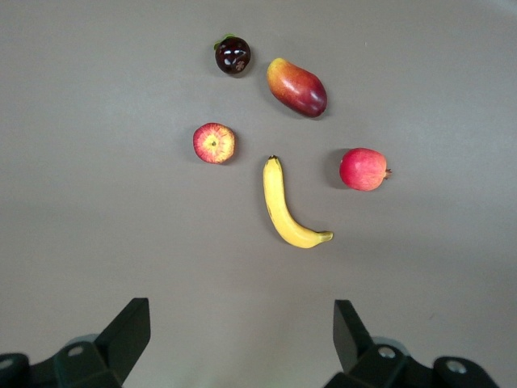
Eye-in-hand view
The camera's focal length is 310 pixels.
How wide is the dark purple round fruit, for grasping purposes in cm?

around 6 centimetres

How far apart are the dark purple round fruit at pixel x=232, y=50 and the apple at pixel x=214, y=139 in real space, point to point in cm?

around 15 centimetres

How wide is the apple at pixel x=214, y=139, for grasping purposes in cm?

around 7 centimetres

